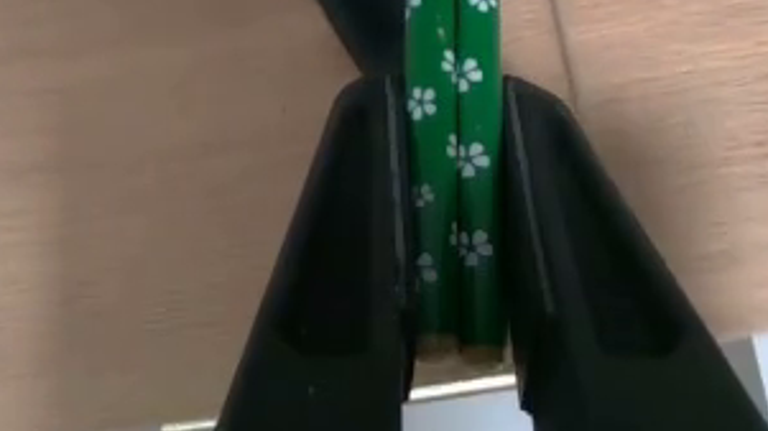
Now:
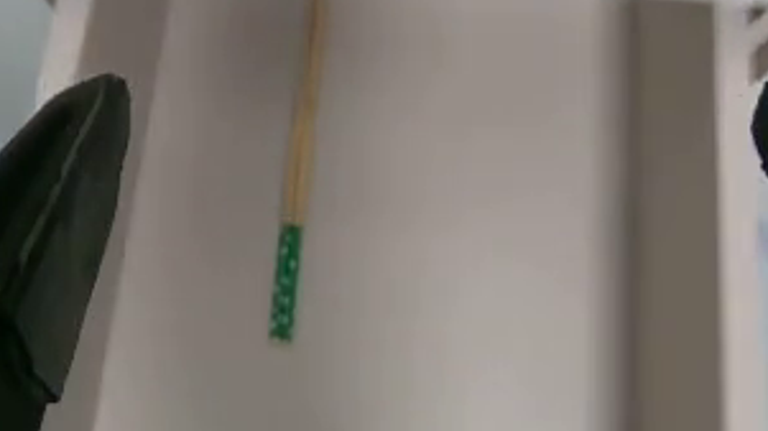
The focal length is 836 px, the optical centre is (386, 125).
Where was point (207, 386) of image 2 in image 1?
out of view
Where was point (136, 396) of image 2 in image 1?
out of view
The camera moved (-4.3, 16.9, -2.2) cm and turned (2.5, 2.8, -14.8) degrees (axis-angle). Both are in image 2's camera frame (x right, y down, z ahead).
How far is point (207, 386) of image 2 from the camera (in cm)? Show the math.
Same point in image 1: out of view, so can't triangulate
Depth: about 52.9 cm
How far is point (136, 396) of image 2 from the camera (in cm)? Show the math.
Same point in image 1: out of view, so can't triangulate
Depth: about 52.3 cm
